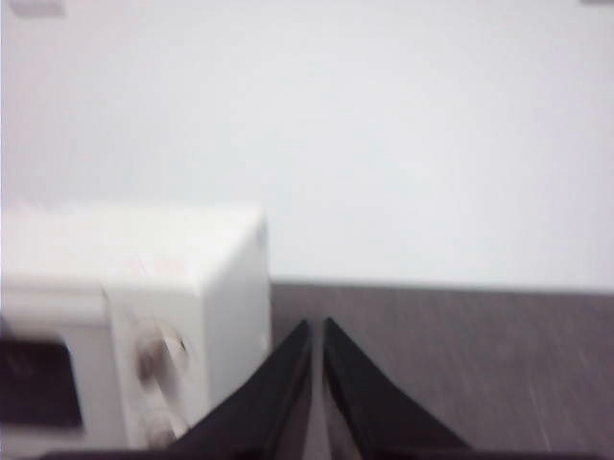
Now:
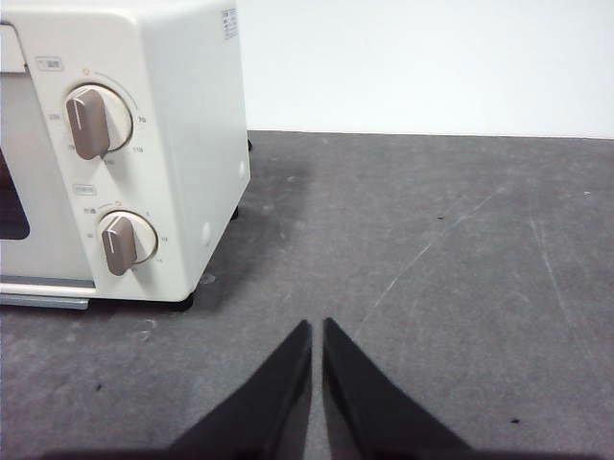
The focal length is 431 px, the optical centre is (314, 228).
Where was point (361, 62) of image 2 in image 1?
[369, 227]
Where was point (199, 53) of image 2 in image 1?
[238, 281]
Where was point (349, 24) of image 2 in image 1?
[358, 198]
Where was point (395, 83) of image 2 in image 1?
[400, 245]
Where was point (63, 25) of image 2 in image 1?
[144, 295]
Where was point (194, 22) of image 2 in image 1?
[237, 261]
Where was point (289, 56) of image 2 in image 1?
[306, 221]
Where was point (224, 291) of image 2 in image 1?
out of view
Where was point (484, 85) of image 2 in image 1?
[479, 248]
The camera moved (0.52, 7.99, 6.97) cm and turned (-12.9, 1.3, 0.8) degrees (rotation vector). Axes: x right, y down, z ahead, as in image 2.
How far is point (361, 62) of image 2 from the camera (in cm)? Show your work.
Match in image 1: (369, 227)
Lens distortion: small
Without the rotation = (369, 227) rotated by (12.9, -1.3, -0.8) degrees = (360, 128)
Parallax in y = 128 − 62 = 66 px
Pixels from centre = 128 − 228 = -100 px
Depth = (focal length × move down − pixels from centre × move ahead) / parallax = (431 × 7.99 − (-100) × 6.97) / 66 = (3443.69 − (-697)) / 66 = 4140.69 / 66 = 62.7 cm
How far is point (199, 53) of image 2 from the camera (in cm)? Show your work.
Match in image 1: (238, 281)
Lens distortion: small
Without the rotation = (238, 281) rotated by (12.9, -1.3, -0.8) degrees = (228, 185)
Parallax in y = 185 − 53 = 132 px
Pixels from centre = 185 − 228 = -43 px
Depth = (focal length × move down − pixels from centre × move ahead) / parallax = (431 × 7.99 − (-43) × 6.97) / 132 = (3443.69 − (-299.71)) / 132 = 3743.4 / 132 = 28.4 cm
